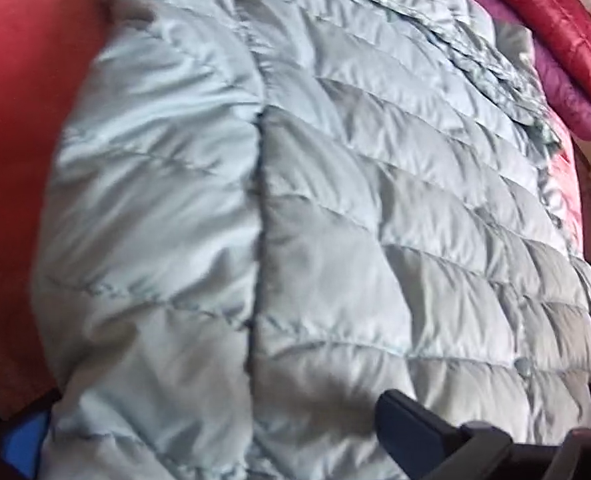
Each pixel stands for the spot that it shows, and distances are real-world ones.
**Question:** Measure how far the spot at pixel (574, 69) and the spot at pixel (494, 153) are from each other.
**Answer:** 40.5 centimetres

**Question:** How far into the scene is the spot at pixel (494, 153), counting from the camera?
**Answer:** 31.9 centimetres

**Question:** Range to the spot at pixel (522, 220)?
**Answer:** 29.6 centimetres

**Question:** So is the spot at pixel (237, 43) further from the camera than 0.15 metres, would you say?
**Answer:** yes

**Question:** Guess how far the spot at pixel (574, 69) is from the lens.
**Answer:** 58.2 centimetres

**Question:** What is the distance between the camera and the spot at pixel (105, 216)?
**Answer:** 12.6 centimetres

